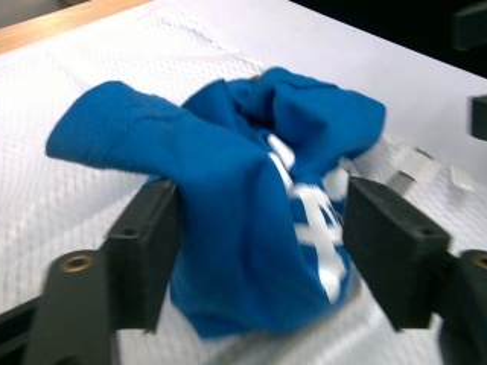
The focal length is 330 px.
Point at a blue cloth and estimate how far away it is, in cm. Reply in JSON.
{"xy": [248, 285], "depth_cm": 11.4}
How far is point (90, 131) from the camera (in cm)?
11.5
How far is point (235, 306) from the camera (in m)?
0.118
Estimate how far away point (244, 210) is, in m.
0.098
